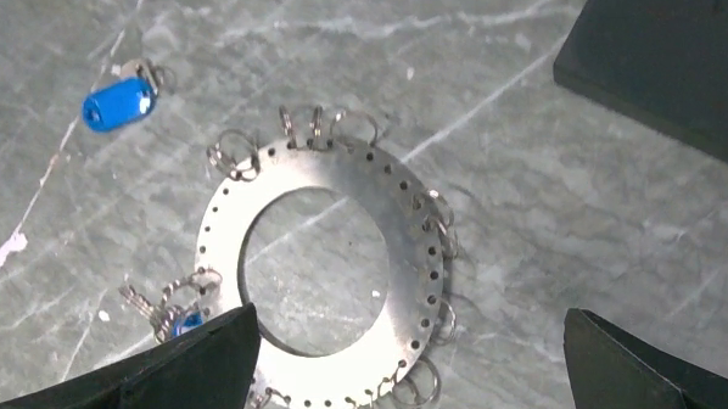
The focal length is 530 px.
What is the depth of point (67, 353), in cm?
31.7
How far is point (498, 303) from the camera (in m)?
0.245
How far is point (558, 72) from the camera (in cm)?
21.7
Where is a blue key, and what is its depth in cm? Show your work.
Pixel: (116, 105)
Opposite edges: (110, 85), (125, 123)
Size in the image = sqrt((125 - 110)^2 + (123 - 85)^2) = 41 px
Actual size ≈ 2.3 cm
Depth = focal length * actual size / size in the image = 530 * 2.3 / 41 = 29.7 cm
